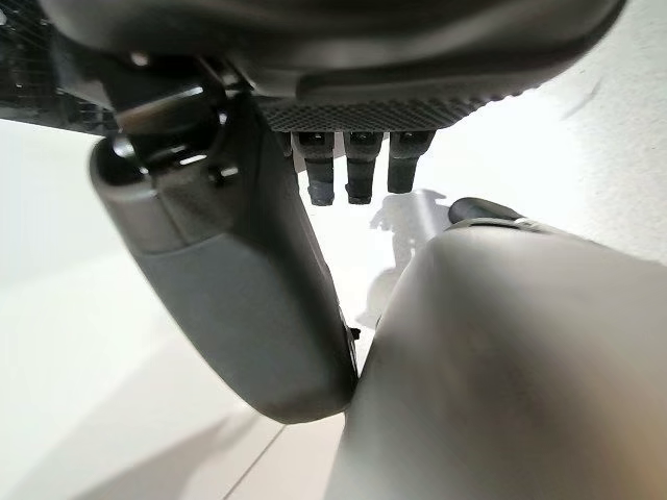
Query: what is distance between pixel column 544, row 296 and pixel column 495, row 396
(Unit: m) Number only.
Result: 0.046
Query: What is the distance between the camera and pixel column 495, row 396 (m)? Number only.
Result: 0.075
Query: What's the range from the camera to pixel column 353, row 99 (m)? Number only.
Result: 0.066
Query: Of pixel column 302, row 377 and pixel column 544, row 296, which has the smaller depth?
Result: pixel column 302, row 377
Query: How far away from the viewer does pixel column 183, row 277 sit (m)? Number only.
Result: 0.057
